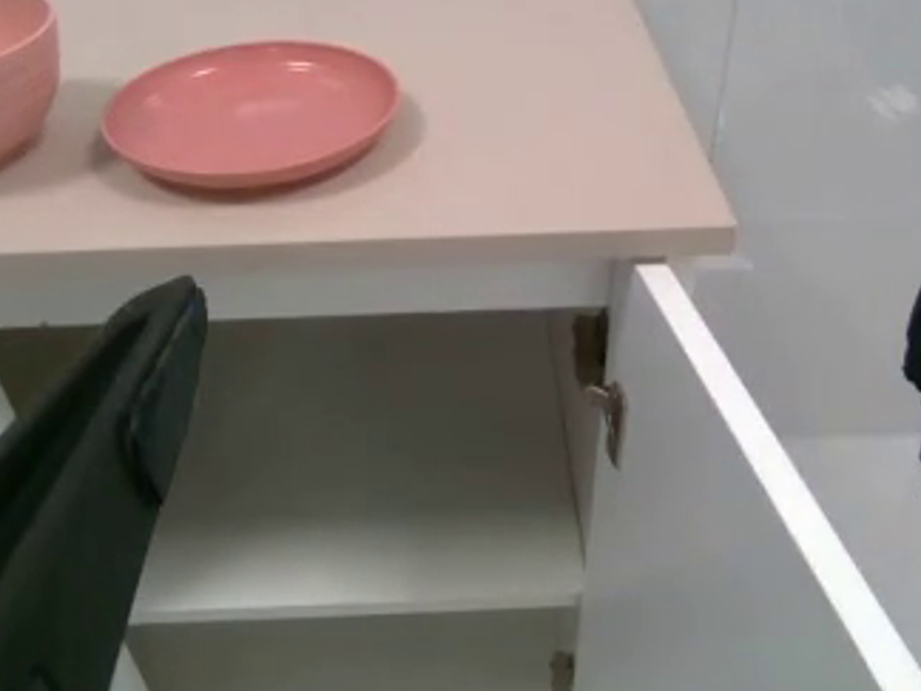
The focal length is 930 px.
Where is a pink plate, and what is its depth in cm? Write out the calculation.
Location: (254, 115)
Edges: (106, 116), (393, 116)
Apparent span = 393 - 106 = 287 px
Actual span ≈ 16.9 cm
Depth = focal length · actual span / apparent span = 930 · 16.9 / 287 = 54.8 cm
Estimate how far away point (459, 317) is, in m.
0.956
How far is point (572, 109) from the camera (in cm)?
56.8
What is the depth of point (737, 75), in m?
1.068
